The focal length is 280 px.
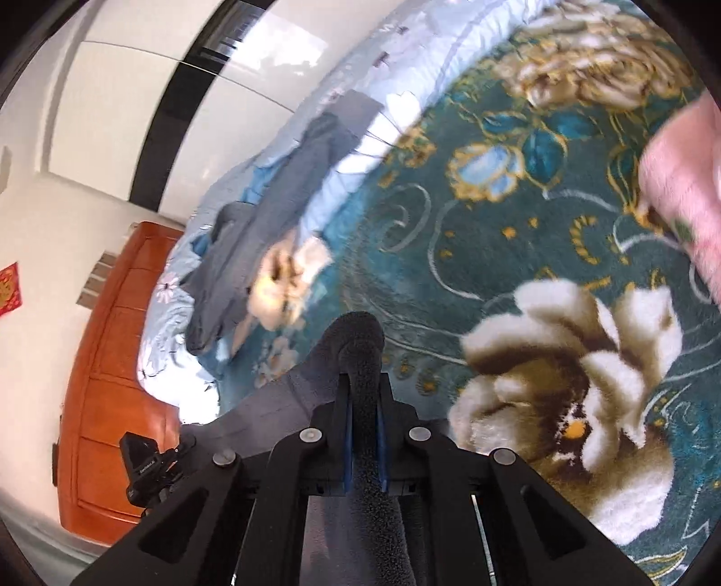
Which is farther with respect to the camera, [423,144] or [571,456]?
[423,144]

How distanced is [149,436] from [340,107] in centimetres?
117.5

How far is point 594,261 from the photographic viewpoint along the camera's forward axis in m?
0.112

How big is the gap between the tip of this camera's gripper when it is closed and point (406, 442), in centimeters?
5.4

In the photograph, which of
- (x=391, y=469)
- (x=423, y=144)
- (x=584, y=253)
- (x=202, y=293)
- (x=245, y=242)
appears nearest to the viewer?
(x=391, y=469)

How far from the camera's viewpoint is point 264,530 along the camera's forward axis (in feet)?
0.138

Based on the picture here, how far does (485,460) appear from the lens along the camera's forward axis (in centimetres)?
6.9

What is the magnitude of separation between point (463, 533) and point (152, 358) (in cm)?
101.1

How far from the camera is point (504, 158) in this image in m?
0.178

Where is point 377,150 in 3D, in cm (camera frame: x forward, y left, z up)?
(31.4, -2.4, 20.6)

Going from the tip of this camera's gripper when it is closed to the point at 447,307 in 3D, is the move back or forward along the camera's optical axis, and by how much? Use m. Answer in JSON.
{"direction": "forward", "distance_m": 0.064}

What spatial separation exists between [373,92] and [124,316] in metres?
1.327

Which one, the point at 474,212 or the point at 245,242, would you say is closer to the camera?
the point at 474,212

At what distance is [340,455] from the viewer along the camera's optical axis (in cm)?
7.4

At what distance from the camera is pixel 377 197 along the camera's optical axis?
0.314 metres

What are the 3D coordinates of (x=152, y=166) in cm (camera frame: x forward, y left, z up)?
(125.1, 136.5, 94.5)

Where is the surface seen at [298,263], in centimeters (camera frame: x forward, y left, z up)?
(38.3, 8.8, 6.5)

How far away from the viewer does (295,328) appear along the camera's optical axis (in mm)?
388

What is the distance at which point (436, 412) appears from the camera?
0.171 m

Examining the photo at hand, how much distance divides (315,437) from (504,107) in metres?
0.300

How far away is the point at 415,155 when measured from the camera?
277 millimetres

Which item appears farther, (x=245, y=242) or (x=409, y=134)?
(x=245, y=242)

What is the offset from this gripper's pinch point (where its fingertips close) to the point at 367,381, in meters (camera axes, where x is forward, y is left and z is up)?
(-0.016, -0.002, 0.006)

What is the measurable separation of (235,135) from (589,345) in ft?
5.956

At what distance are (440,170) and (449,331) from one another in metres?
0.162

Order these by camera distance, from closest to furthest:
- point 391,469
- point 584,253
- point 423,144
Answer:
point 391,469, point 584,253, point 423,144

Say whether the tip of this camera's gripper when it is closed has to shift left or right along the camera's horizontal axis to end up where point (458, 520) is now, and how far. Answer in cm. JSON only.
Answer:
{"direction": "right", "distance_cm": 2.1}
